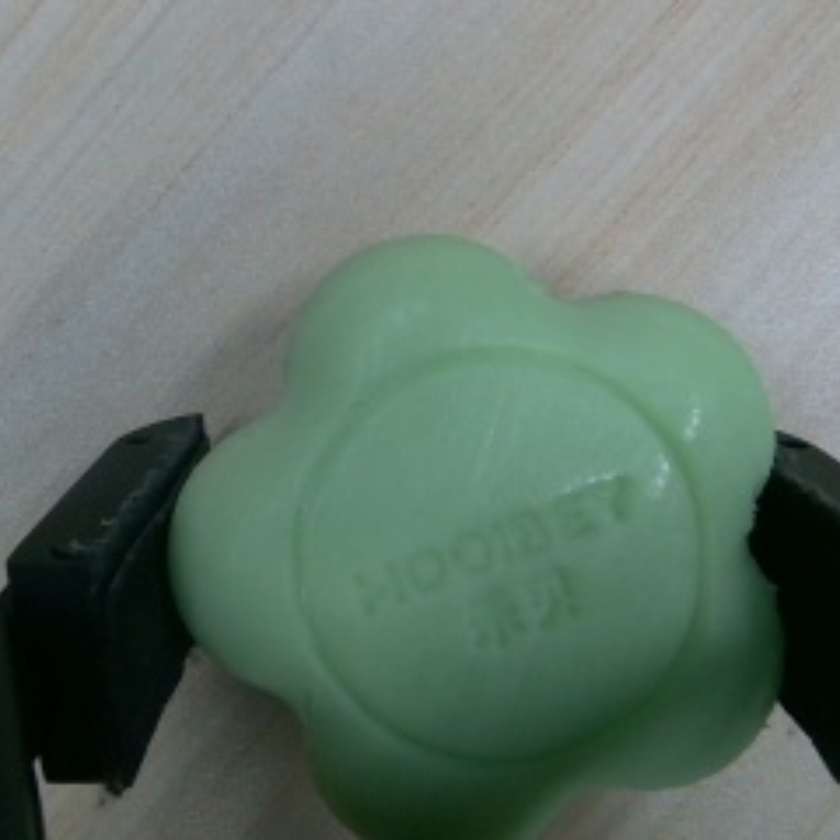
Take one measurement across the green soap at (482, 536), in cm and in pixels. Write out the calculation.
True size ≈ 5.4 cm
Opposite edges: (172, 547), (745, 527)
Size in pixels = √((745 − 172)² + (547 − 527)²) = 573 px
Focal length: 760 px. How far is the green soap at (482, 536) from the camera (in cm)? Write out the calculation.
Depth = focal length × true size ÷ size in pixels = 760 × 5.4 ÷ 573 = 7.2 cm
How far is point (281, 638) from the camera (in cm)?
6.8
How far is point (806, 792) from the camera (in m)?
0.105
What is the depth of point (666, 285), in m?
0.106
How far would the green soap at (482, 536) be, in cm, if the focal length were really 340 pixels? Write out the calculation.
Depth = focal length × true size ÷ size in pixels = 340 × 5.4 ÷ 573 = 3.2 cm
